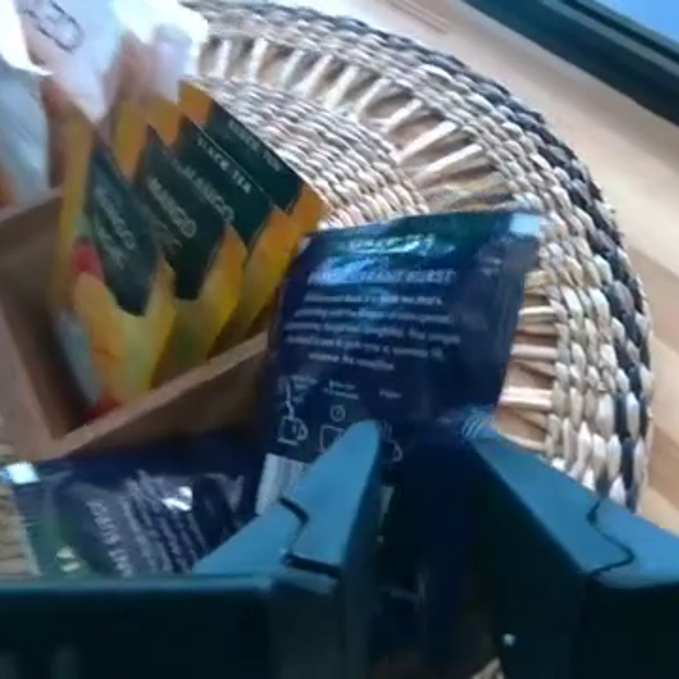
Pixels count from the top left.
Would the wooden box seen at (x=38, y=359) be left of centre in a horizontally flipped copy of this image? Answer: No
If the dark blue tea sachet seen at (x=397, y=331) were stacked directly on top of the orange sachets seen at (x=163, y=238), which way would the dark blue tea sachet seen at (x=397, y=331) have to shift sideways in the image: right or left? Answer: Left
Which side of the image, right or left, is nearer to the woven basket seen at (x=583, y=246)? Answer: Right
